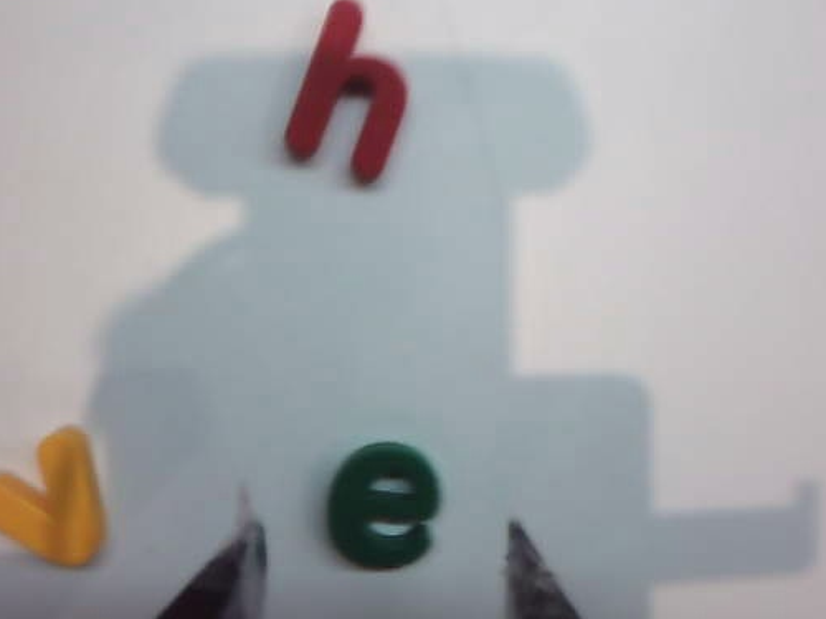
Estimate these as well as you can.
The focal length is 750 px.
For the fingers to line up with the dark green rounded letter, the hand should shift 1.0 centimeters to the left.
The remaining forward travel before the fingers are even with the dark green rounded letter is 3.7 centimeters.
